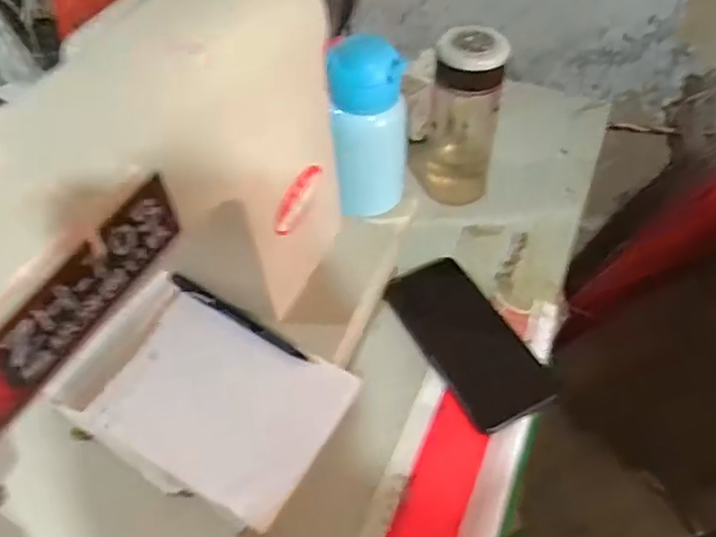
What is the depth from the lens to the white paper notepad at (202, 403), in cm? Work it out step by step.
Opposite edges: (97, 333), (308, 471)
True size across the line of sight ≈ 18.9 cm
Size in pixels = √((308 - 97)² + (471 - 333)²) = 252 px
Focal length ≈ 600 px
Distance = focal length × true size / size in pixels = 600 × 18.9 / 252 = 45.0 cm
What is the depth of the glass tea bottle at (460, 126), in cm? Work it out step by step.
Opposite edges: (475, 25), (442, 203)
True size across the line of sight ≈ 18.5 cm
Size in pixels = √((475 - 442)² + (203 - 25)²) = 181 px
Distance = focal length × true size / size in pixels = 600 × 18.5 / 181 = 61.3 cm
